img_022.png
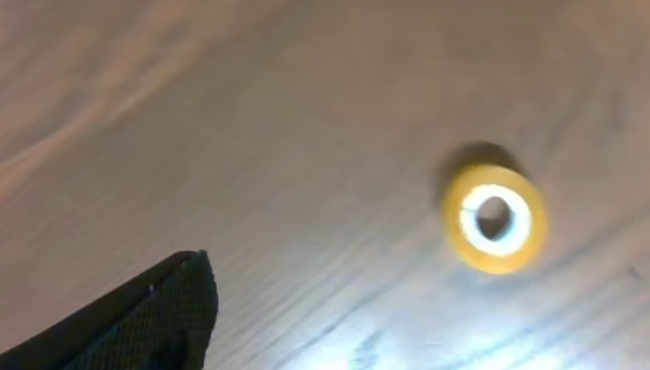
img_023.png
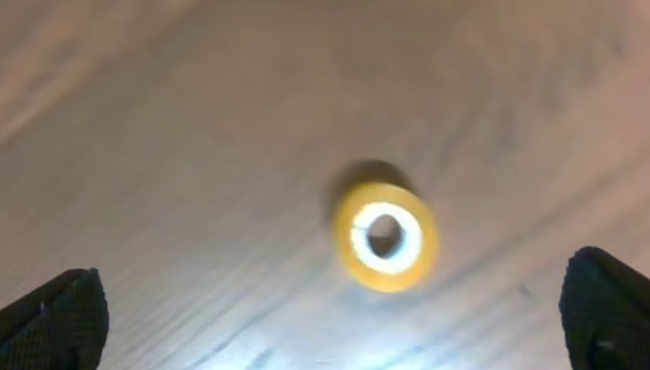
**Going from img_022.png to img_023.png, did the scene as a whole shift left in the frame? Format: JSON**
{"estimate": "yes"}

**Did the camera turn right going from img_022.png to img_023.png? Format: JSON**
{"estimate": "yes"}

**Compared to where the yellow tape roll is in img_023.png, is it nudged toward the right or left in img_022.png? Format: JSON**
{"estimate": "right"}

